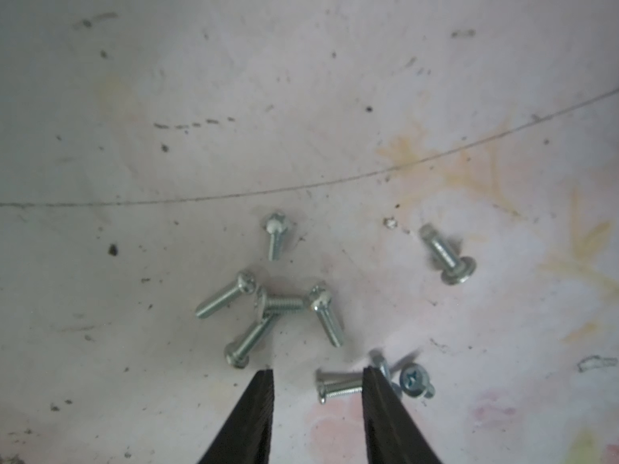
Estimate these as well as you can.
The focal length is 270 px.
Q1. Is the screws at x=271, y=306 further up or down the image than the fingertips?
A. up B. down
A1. A.

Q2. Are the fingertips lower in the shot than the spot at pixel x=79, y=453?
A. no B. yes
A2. A.

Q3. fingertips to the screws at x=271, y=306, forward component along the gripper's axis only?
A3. 0.7 centimetres.

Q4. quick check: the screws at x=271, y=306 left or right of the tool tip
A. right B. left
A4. B.

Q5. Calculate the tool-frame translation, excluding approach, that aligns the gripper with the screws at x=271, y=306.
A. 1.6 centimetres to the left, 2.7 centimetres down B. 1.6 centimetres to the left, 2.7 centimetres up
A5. B.

